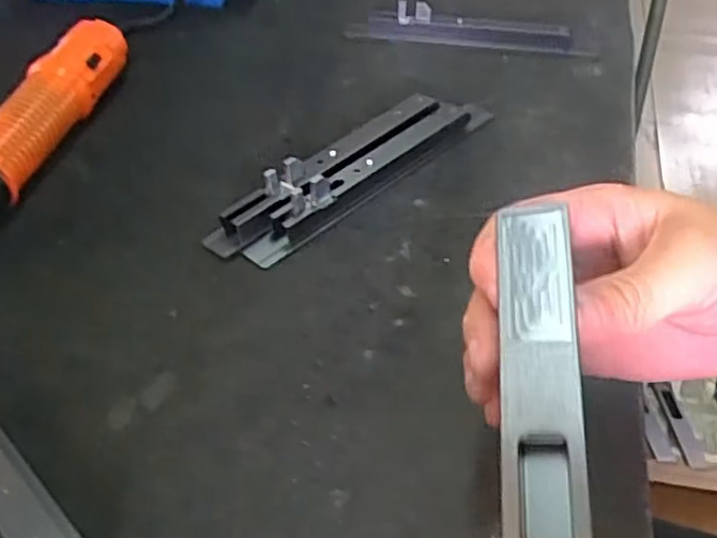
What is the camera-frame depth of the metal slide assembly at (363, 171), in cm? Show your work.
Edge pixels: (216, 254), (445, 101)
Physical size across the view ≈ 18.3 cm
Size in pixels = √((445 - 216)² + (254 - 101)²) = 275 px
Focal length ≈ 690 px
Depth = focal length · physical size / size in pixels = 690 · 18.3 / 275 = 45.9 cm
